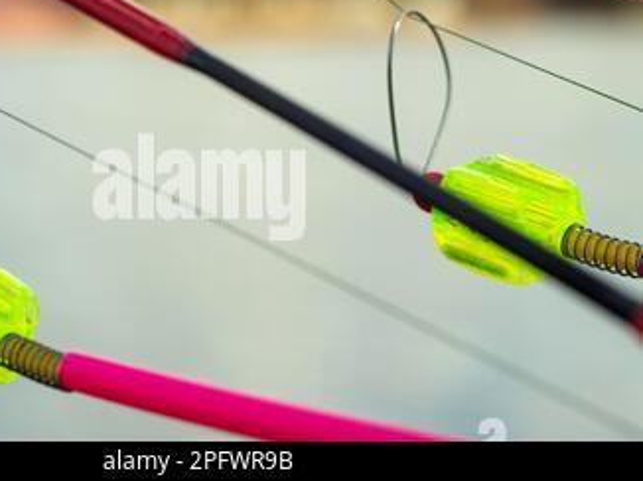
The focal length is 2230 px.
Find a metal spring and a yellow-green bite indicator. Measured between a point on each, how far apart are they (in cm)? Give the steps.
Metal spring: at (30, 359), depth ≈ 41.4 cm
Yellow-green bite indicator: at (511, 207), depth ≈ 48.0 cm
Gap in the image plane ≈ 10.3 cm
Depth gap = 48.0 - 41.4 = 6.6 cm
Distance = sqrt(gap in the image plane^2 + depth gap^2) = sqrt(10.3^2 + 6.6^2) = 12.2 cm
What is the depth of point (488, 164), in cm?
48.6
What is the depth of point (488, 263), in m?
0.480
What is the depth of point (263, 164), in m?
0.559
